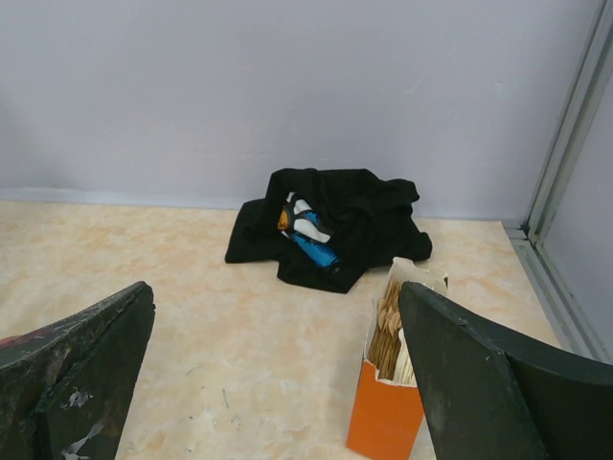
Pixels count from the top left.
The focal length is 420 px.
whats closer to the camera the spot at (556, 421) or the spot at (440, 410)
The spot at (556, 421).
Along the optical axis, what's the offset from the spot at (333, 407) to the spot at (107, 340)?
Around -32 cm.
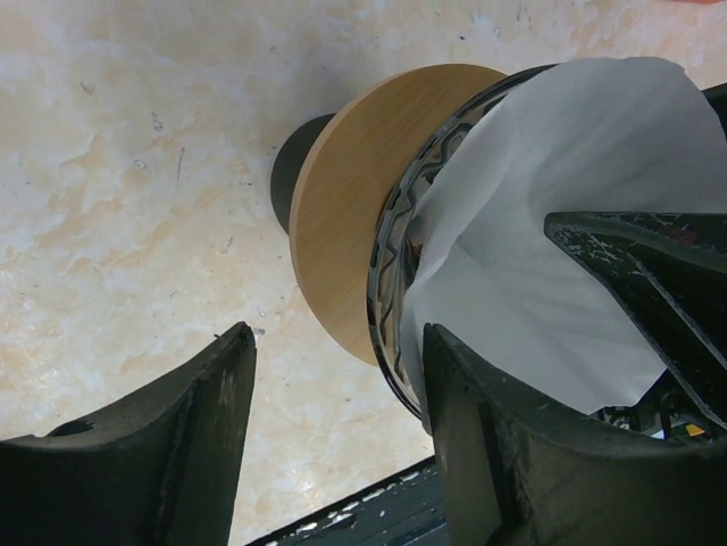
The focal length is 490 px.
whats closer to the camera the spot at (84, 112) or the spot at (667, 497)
The spot at (667, 497).
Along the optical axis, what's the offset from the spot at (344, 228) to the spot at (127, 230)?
Around 11 cm.
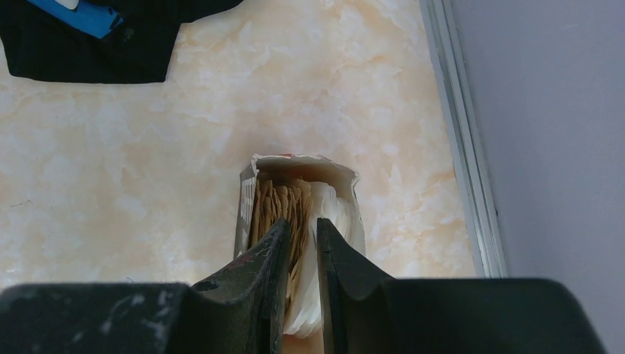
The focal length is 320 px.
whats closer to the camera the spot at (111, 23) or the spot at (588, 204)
The spot at (111, 23).
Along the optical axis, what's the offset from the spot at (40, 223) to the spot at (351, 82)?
Around 6 cm.
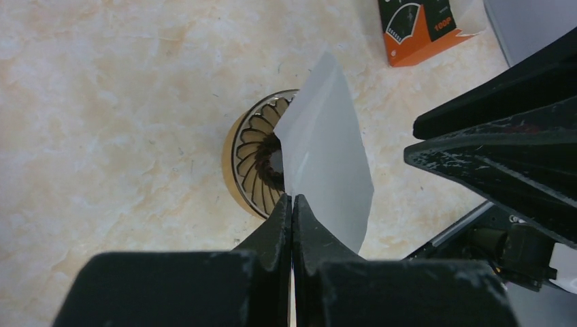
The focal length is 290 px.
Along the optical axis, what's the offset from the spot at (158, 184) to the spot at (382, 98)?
Around 9 cm.
